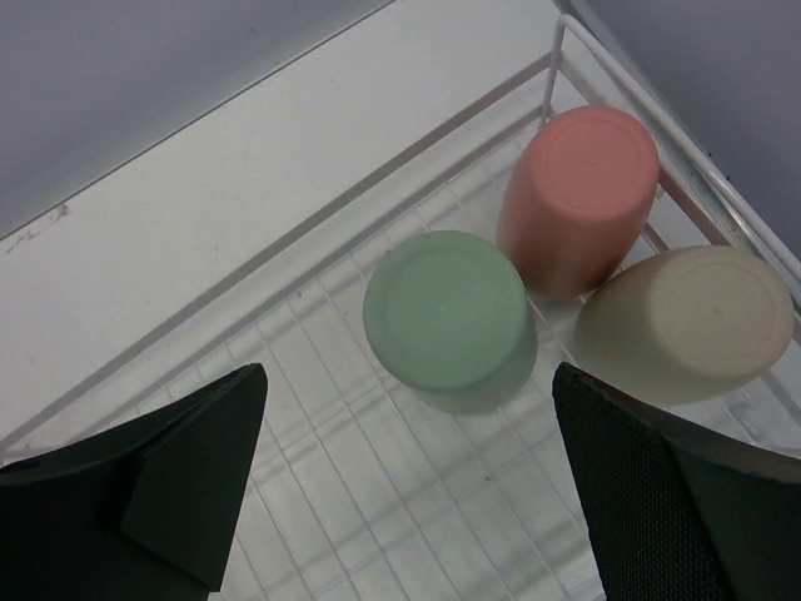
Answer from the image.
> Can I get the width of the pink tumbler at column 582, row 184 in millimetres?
about 62 mm
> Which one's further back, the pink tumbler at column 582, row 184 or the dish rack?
the dish rack
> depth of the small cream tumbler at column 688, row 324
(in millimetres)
about 187 mm
